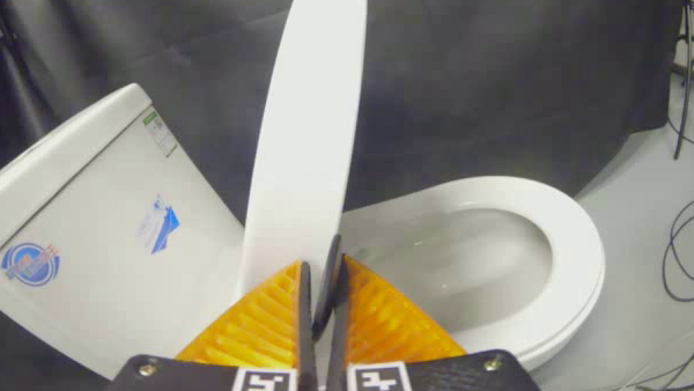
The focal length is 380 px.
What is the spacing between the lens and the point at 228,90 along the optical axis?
0.68 metres

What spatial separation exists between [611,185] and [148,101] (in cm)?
107.7

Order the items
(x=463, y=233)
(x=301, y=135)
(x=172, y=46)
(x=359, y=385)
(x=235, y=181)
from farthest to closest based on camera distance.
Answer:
1. (x=235, y=181)
2. (x=172, y=46)
3. (x=463, y=233)
4. (x=301, y=135)
5. (x=359, y=385)

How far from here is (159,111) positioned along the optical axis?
2.320ft

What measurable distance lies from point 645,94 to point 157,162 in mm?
1001

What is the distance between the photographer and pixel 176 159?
463mm

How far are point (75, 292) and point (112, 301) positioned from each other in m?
0.04

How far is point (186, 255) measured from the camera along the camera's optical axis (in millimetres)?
412

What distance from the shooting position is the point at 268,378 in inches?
2.99

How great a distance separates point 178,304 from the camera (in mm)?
368

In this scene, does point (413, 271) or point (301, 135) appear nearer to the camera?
point (301, 135)

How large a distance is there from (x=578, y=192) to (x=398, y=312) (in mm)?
985

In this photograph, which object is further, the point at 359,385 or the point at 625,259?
the point at 625,259

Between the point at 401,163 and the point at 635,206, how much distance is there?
633 mm

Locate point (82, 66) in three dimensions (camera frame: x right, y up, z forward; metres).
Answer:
(-0.509, 0.258, 0.558)

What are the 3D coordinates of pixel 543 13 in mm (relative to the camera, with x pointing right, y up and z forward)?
(374, 361, 556)

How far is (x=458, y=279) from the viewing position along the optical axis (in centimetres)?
48.0

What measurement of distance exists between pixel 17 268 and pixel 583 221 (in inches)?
20.66

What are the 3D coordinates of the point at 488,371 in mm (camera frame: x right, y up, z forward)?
(33, -49, 76)

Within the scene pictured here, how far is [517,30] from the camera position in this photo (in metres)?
0.58

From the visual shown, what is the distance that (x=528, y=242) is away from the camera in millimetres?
427

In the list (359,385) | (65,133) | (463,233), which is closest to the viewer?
(359,385)

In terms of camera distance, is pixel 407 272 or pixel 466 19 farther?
pixel 466 19
